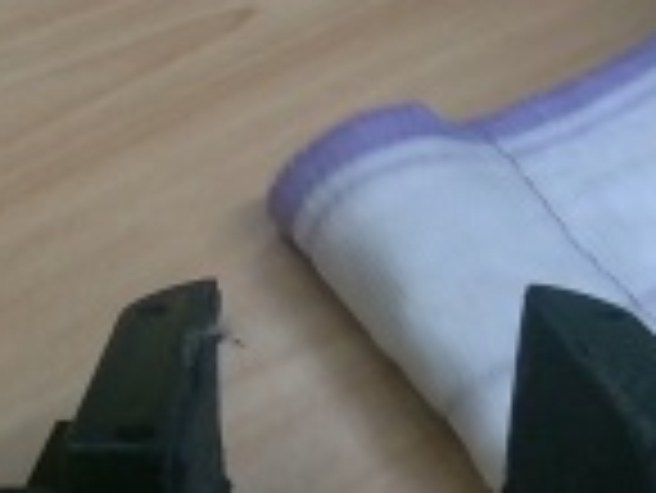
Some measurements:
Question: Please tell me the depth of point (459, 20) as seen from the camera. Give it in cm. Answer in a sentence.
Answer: Point (459, 20) has a depth from the camera of 21.4 centimeters.

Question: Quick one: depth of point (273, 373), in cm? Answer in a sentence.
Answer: Point (273, 373) is at a depth of 15.4 centimeters.

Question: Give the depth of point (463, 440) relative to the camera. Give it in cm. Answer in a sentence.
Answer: From the look of it, point (463, 440) is 14.2 centimeters from the camera.

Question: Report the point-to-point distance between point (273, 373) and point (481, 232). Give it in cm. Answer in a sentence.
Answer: Taking depth into account, point (273, 373) and point (481, 232) are 3.9 centimeters apart.

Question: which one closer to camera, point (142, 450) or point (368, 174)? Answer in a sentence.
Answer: Depth-wise, of point (142, 450) and point (368, 174), the nearer is point (142, 450).

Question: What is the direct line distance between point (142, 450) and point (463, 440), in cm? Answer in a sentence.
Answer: The Euclidean distance from point (142, 450) to point (463, 440) measures 7.9 centimeters.

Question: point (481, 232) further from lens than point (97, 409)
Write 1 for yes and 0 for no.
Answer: 1

